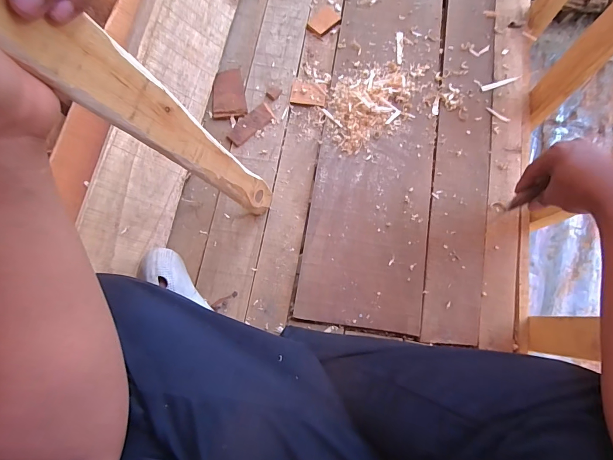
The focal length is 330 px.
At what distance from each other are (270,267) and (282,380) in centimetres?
19.9

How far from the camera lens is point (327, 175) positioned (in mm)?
565

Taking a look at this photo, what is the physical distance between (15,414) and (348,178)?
0.482 metres

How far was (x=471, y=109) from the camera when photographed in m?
0.596

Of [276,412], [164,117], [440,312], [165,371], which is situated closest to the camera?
[164,117]

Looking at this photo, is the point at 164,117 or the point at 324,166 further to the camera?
the point at 324,166

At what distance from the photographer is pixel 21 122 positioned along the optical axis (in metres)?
0.170

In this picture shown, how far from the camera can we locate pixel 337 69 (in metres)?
0.621

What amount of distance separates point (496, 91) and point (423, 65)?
0.457 feet

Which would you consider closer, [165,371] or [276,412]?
[165,371]

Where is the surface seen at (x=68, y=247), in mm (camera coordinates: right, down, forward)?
(-155, 11, 217)

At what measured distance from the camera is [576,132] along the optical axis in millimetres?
1021

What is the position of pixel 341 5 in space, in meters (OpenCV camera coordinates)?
(0.070, -0.448, 0.665)

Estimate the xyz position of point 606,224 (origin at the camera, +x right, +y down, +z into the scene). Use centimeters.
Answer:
(30.5, -0.6, 33.9)

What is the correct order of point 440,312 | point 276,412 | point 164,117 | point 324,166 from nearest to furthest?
point 164,117 → point 276,412 → point 440,312 → point 324,166

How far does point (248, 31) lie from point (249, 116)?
0.628 ft

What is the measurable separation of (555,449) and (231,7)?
78.4 centimetres

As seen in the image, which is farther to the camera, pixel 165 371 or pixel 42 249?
pixel 165 371

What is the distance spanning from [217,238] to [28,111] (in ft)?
1.233

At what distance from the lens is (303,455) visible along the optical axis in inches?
13.48

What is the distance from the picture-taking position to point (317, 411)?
1.189 ft

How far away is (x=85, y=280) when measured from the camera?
0.755ft

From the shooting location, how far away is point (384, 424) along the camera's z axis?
36.2 cm
